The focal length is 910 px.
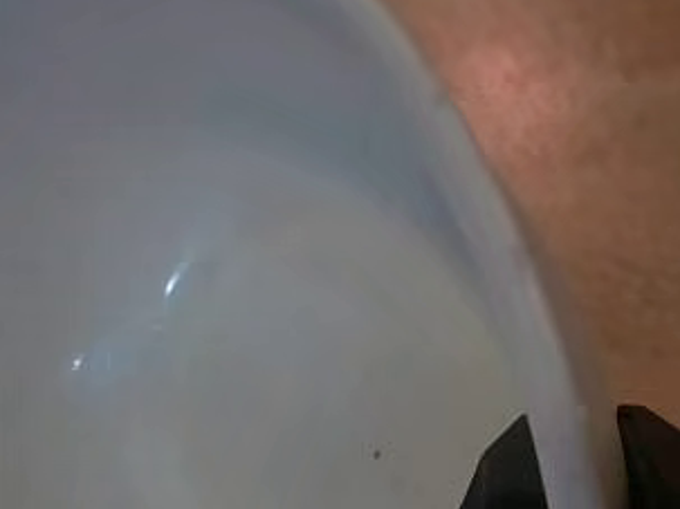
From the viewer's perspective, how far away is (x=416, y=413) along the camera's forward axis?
0.124 metres

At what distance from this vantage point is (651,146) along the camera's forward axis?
7.43 inches

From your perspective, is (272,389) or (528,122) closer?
(272,389)

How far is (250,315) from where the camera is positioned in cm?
14.5

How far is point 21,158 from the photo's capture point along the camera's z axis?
14.9 cm

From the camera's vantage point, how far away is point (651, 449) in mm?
78

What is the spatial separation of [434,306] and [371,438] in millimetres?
22

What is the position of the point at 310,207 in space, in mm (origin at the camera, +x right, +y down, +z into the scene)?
(-4, -7, 132)

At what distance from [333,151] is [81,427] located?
0.076 metres

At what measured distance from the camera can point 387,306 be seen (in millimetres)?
127

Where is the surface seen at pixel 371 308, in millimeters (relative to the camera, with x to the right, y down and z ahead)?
(5, 8, 129)

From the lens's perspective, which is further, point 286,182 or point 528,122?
point 528,122

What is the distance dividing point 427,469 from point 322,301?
2.9cm

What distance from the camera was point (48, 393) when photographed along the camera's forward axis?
0.167 meters

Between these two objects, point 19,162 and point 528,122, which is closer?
point 19,162

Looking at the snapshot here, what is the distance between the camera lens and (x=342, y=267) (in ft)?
0.432

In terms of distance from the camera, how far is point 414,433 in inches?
4.88

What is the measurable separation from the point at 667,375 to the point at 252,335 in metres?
0.078

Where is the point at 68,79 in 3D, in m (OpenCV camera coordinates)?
(-0.037, -0.024, 0.135)

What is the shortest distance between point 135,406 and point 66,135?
1.86 inches

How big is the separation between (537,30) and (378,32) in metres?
0.155
